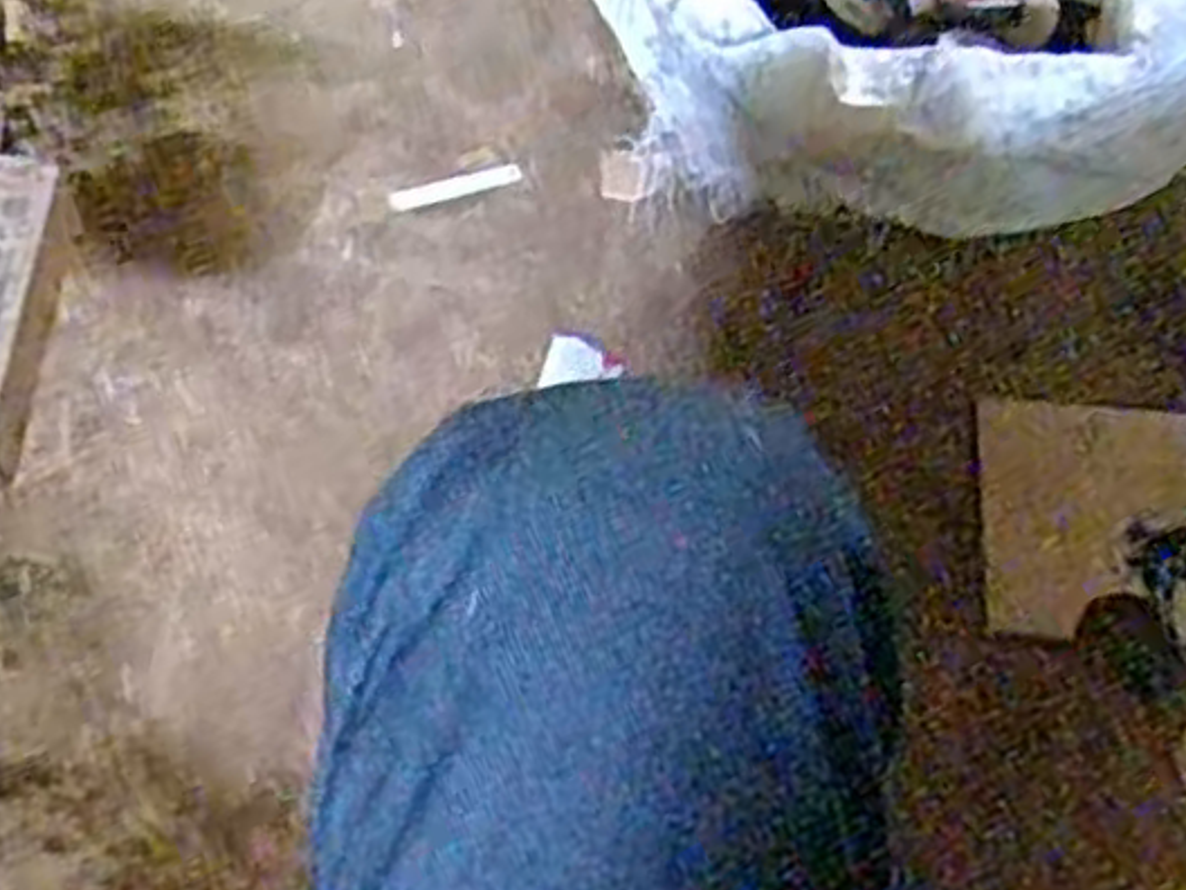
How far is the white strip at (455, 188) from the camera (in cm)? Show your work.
Endpoints: (388, 206), (523, 171)
Real span ≈ 8.5 cm
Apparent span = √((523 - 388)² + (206 - 171)²) = 139 px
Focal length ≈ 1420 px
Depth = focal length × real span / apparent span = 1420 × 8.5 / 139 = 86.8 cm
